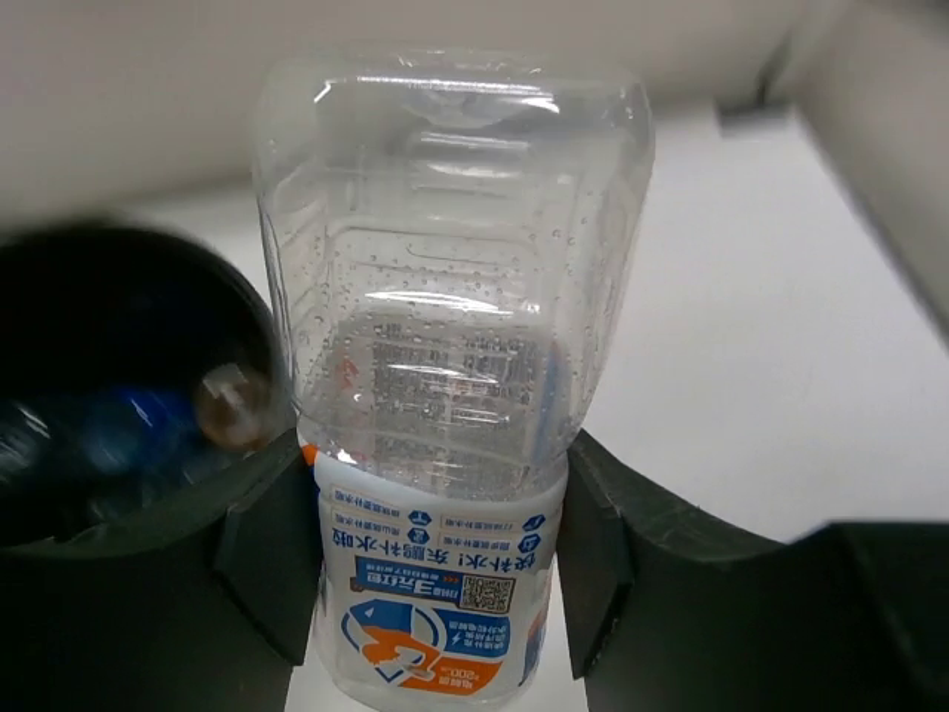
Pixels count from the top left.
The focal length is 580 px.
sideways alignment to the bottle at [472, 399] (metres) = 0.007 to the right
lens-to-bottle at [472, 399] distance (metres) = 0.127
